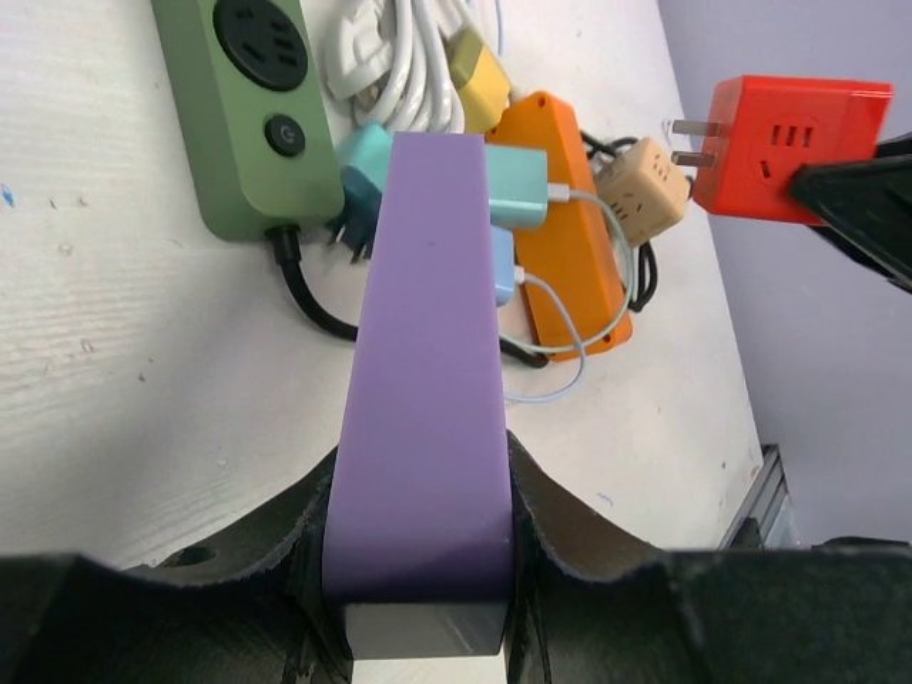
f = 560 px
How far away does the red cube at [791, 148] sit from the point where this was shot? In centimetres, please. about 23.2 cm
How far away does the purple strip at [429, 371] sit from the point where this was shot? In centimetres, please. about 11.5 cm
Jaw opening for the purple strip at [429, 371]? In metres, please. about 0.031 m
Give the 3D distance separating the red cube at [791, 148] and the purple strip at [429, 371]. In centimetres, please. about 20.7 cm
